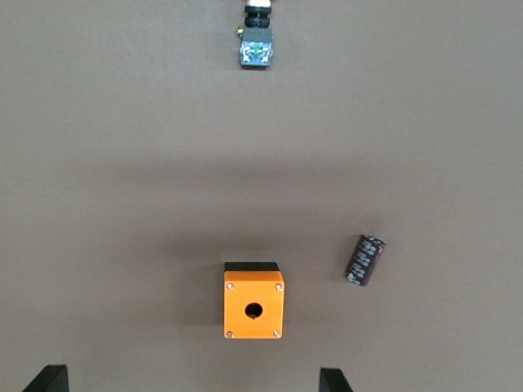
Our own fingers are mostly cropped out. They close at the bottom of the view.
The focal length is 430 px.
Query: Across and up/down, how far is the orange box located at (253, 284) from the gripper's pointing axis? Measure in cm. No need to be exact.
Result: right: 5 cm; down: 6 cm
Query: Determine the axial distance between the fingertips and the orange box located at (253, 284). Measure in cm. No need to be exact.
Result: approximately 35 cm
